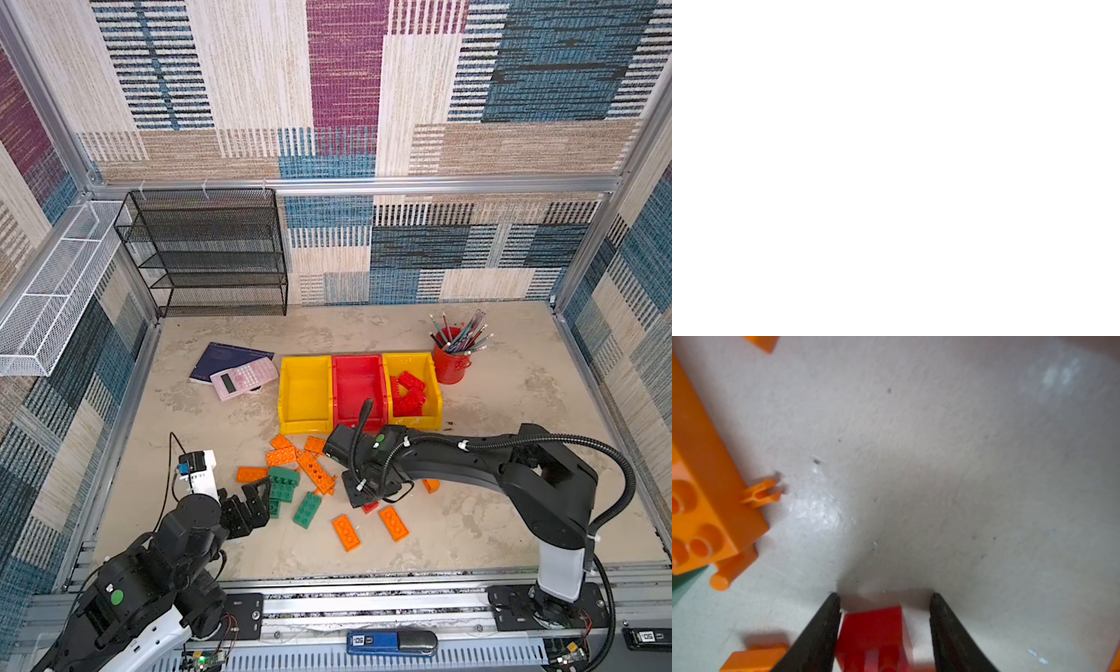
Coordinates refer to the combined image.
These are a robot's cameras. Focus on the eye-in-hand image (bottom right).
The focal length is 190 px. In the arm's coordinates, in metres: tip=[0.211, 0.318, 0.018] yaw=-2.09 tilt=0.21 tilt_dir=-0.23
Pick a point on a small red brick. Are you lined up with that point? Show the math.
Small red brick: at (871, 636)
Going straight down, the gripper lands at: (882, 609)
Offset right in the picture ≈ -0.005 m
Offset up in the picture ≈ -0.006 m
Picture right, in the arm's axes = (cos(yaw), sin(yaw)) = (cos(-2.09), sin(-2.09)) = (-0.496, -0.868)
Picture up, in the arm's axes = (-sin(yaw), cos(yaw)) = (0.868, -0.496)
Move = offset right · picture right + offset up · picture up = -0.005 · (-0.496, -0.868) + (-0.006) · (0.868, -0.496) = (-0.003, 0.007) m
Goal = tip + move = (0.211, 0.318) + (-0.003, 0.007) = (0.208, 0.325) m
Distance to move = √((-0.003)² + 0.007²) = 0.008 m
Lined up (within 0.02 m)? 0.008 < 0.02, so yes
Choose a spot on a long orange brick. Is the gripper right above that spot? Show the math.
Long orange brick: at (685, 475)
Going straight down, the gripper lands at: (882, 609)
Offset right in the picture ≈ -0.070 m
Offset up in the picture ≈ 0.064 m
Picture right, in the arm's axes = (cos(yaw), sin(yaw)) = (cos(-2.09), sin(-2.09)) = (-0.496, -0.868)
Picture up, in the arm's axes = (-sin(yaw), cos(yaw)) = (0.868, -0.496)
Move = offset right · picture right + offset up · picture up = -0.070 · (-0.496, -0.868) + 0.064 · (0.868, -0.496) = (0.090, 0.029) m
Goal = tip + move = (0.211, 0.318) + (0.090, 0.029) = (0.301, 0.347) m
Distance to move = √(0.090² + 0.029²) = 0.095 m
Lined up (within 0.02 m)? 0.095 ≥ 0.02, so no
